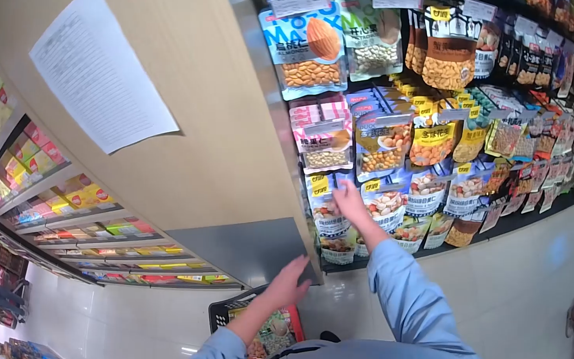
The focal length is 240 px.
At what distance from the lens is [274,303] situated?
48.1 centimetres

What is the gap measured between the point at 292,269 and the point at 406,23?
701 mm

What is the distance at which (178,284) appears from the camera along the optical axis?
1435 millimetres

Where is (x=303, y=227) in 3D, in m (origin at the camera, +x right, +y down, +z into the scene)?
(0.047, 0.140, 0.696)

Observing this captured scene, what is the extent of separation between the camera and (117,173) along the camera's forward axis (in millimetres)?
464

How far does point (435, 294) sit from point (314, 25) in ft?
1.945

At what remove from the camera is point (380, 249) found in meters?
0.461

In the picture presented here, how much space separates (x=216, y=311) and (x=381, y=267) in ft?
3.043

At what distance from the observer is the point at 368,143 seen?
0.657m

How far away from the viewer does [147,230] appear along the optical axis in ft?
2.757

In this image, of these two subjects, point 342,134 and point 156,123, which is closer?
point 156,123

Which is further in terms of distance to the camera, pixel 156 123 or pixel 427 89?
pixel 427 89

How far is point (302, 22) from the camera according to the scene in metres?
0.434

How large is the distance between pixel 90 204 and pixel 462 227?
181.1cm

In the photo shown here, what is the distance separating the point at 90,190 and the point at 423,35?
1.127m

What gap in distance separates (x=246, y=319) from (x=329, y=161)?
528 millimetres

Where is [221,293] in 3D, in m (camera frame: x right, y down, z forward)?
(-0.437, 0.767, 1.444)

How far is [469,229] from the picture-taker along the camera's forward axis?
3.541 feet

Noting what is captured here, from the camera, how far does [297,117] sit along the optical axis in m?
0.651

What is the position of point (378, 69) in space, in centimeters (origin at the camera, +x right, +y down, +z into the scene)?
(25.3, -30.5, 58.0)
